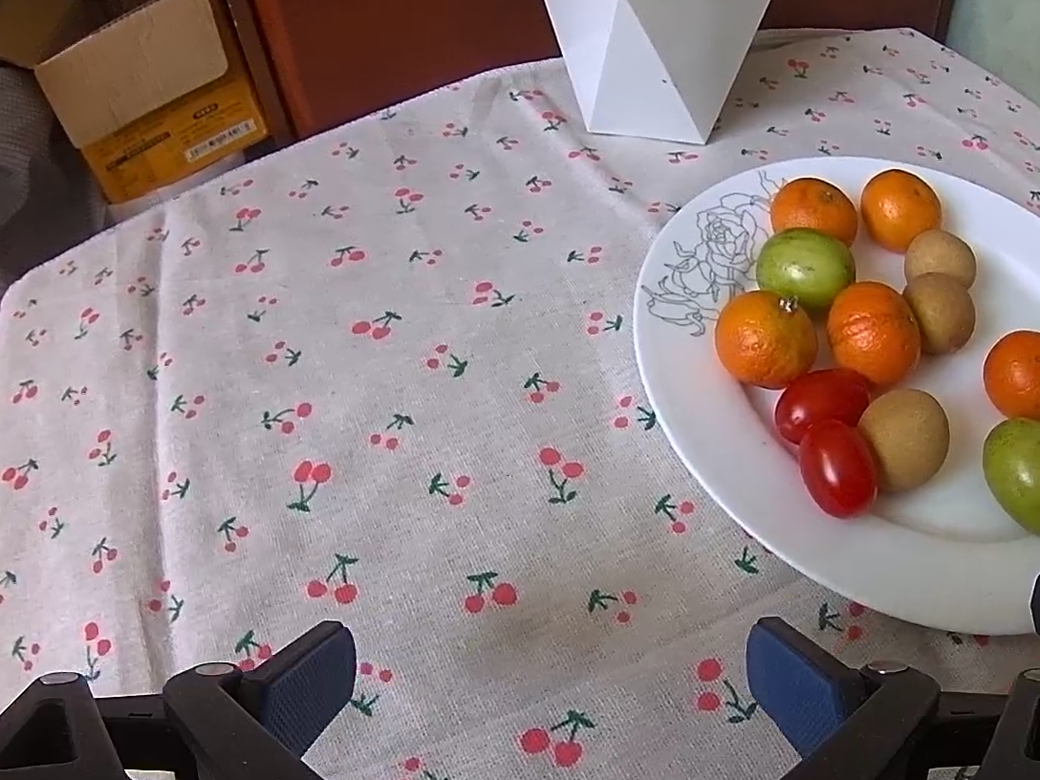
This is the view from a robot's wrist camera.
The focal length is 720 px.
- Reading the photo row by row from the top, which of the green fruit at <1032, 473> or the planter would you reach first?
= the planter
- Using a heat-style depth colormap where near is light and far is dark, would the planter or the green fruit at <1032, 473> be the darker patch? Answer the green fruit at <1032, 473> or the planter.
= the planter
- If you numbered the planter and the green fruit at <1032, 473> from right to left, which would get number 1: the green fruit at <1032, 473> or the planter?
= the green fruit
- In a re-render with exponential distance fog, which would show weaker contrast, the planter or the green fruit at <1032, 473>?
= the planter
- If this photo were rotated 90 degrees clockwise, would the planter end up above or below the green fruit at <1032, 473>?
= above
